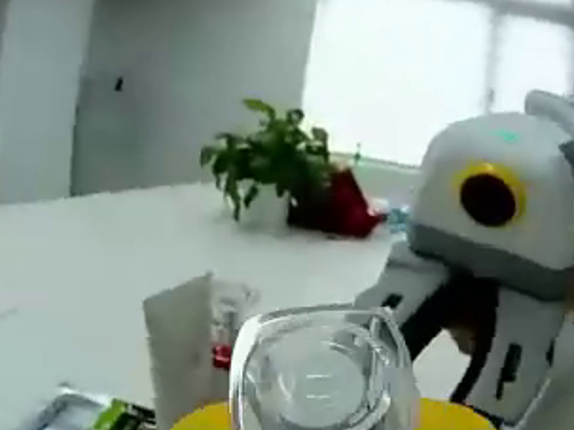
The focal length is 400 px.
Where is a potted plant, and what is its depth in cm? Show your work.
Location: (273, 167)
Endpoints: (231, 209), (302, 125)
Size in the image = √((302 - 231)² + (209 - 125)²) = 110 px
Real size ≈ 30.2 cm
Distance from the camera = focal length · real size / size in the image = 400 · 30.2 / 110 = 109.8 cm
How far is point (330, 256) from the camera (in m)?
0.950
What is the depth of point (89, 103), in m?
3.118
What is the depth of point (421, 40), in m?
2.326
